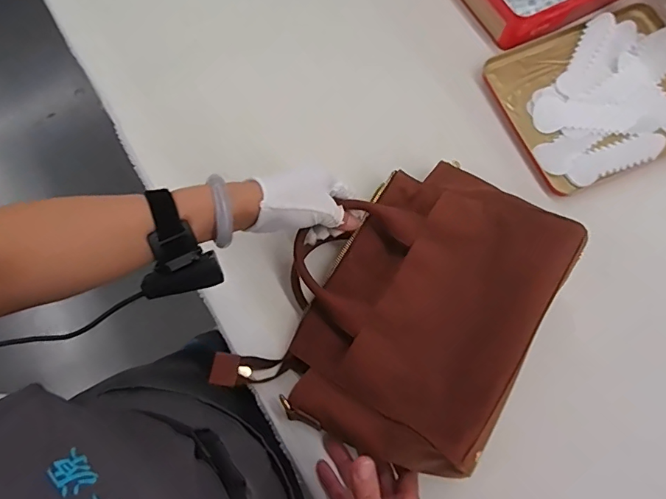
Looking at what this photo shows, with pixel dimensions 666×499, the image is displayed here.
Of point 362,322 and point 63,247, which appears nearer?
point 63,247

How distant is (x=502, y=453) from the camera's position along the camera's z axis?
566 millimetres

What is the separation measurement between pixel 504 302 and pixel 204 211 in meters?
0.270

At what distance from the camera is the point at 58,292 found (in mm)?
349

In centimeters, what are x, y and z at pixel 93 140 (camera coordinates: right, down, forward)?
(-100.4, -45.6, 188.3)

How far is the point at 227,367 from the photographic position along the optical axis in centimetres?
47.0

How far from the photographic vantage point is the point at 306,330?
1.527ft

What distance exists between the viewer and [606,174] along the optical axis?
1.729 ft

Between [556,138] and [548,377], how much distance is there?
0.301 m

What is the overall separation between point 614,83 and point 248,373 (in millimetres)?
557

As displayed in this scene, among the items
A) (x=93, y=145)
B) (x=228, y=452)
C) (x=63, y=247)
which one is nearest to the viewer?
(x=63, y=247)

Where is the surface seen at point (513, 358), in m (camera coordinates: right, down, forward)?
(0.146, 0.089, 0.364)

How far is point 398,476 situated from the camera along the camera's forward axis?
0.418 metres

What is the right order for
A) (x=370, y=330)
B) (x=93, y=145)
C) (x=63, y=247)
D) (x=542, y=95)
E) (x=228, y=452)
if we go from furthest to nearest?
(x=93, y=145) > (x=542, y=95) > (x=370, y=330) > (x=228, y=452) > (x=63, y=247)

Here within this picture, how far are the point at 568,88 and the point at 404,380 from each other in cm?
42.3

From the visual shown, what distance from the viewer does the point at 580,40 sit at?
0.571 metres

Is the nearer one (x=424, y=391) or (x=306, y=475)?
(x=424, y=391)

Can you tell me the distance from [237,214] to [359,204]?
0.138 meters

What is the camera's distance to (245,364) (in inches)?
18.79

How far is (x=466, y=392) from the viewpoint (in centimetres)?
36.9

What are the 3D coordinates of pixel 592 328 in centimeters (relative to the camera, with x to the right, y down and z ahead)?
(32.8, 10.0, 56.7)

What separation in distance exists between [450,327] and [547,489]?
0.907ft

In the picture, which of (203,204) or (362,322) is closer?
(203,204)
